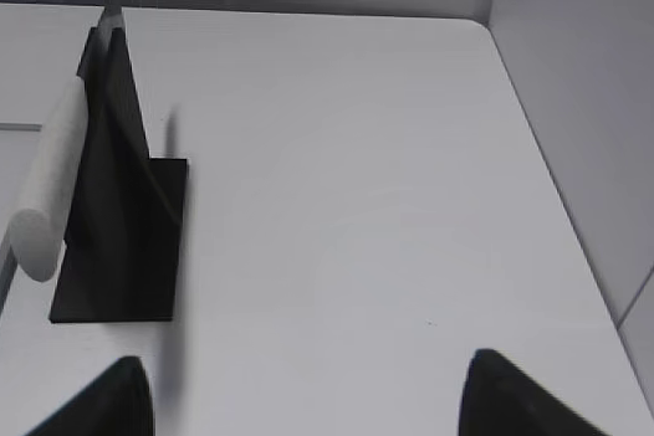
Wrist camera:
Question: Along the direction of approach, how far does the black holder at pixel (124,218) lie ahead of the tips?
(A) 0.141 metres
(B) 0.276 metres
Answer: B

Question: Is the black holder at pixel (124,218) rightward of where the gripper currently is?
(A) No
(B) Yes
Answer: A

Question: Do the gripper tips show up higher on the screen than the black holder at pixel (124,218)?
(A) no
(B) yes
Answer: A

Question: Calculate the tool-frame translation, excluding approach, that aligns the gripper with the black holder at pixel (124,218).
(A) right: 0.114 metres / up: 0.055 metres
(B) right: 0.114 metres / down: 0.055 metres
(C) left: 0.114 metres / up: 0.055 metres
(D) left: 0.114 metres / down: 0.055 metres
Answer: D

